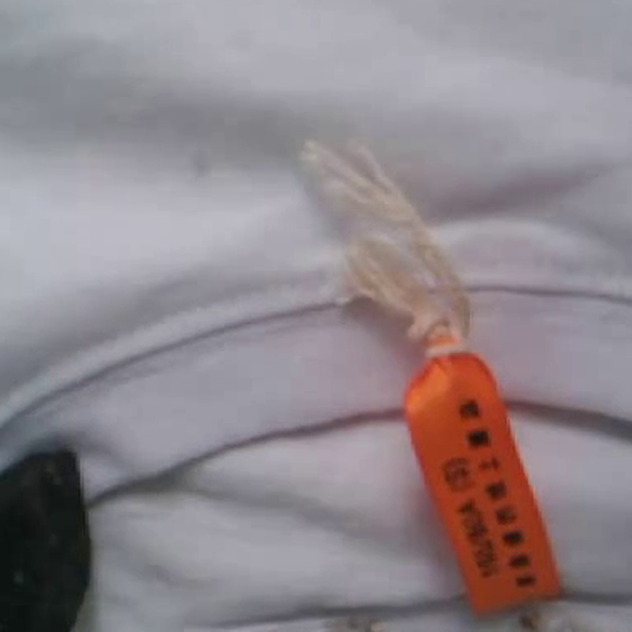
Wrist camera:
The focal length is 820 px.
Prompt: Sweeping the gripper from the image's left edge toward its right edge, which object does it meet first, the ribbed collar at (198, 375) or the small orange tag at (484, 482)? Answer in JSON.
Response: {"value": "the ribbed collar"}

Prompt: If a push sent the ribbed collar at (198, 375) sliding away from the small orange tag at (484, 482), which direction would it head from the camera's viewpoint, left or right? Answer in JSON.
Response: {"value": "left"}

